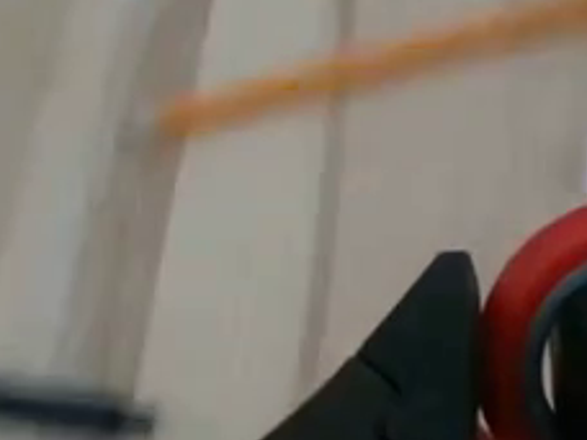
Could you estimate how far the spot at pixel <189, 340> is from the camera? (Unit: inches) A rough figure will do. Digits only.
9

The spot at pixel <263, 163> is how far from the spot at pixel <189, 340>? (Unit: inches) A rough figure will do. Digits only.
2

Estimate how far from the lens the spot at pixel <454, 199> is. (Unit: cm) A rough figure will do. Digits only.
23

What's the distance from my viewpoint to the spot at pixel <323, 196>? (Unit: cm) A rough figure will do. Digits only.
24

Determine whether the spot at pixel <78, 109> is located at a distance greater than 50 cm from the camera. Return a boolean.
False

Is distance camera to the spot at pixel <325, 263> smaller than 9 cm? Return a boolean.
False

